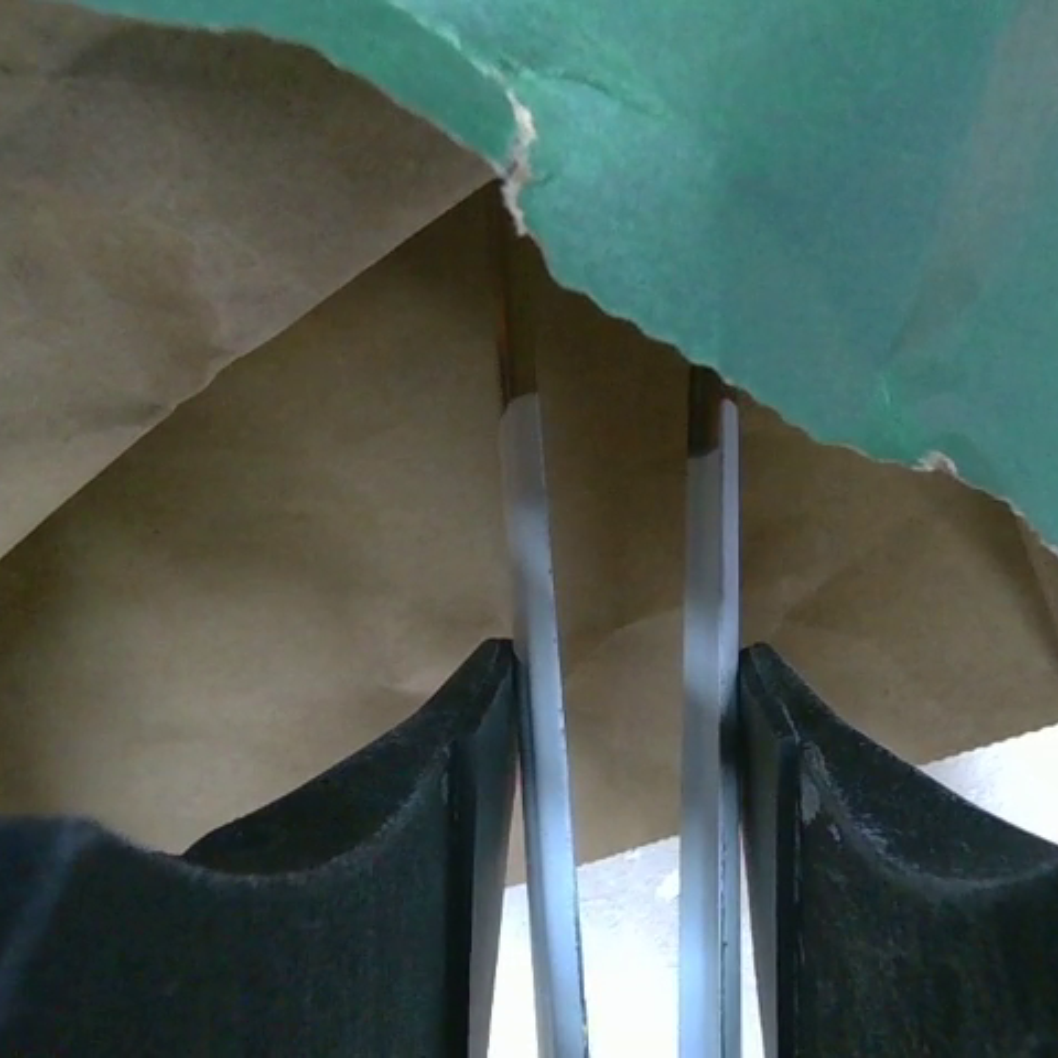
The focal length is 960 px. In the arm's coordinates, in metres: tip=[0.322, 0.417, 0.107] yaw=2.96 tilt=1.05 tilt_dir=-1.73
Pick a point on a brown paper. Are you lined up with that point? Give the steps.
Brown paper: at (168, 704)
Where the gripper would land if lowered straight down: (642, 663)
Error right in the image ≈ -0.087 m
Error up in the image ≈ -0.010 m
Image right, in the arm's axes = (cos(yaw), sin(yaw)) = (cos(2.96), sin(2.96)) = (-0.984, 0.181)
Image up, in the arm's axes = (-sin(yaw), cos(yaw)) = (-0.181, -0.984)
Move = error right × image right + error up × image up = -0.087 × (-0.984, 0.181) + (-0.010) × (-0.181, -0.984) = (0.087, -0.006) m
Target = tip + move = (0.322, 0.417) + (0.087, -0.006) = (0.409, 0.411) m
Length of the move = √(0.087² + (-0.006)²) = 0.087 m
Lined up (within 0.02 m)? 0.087 ≥ 0.02, so no
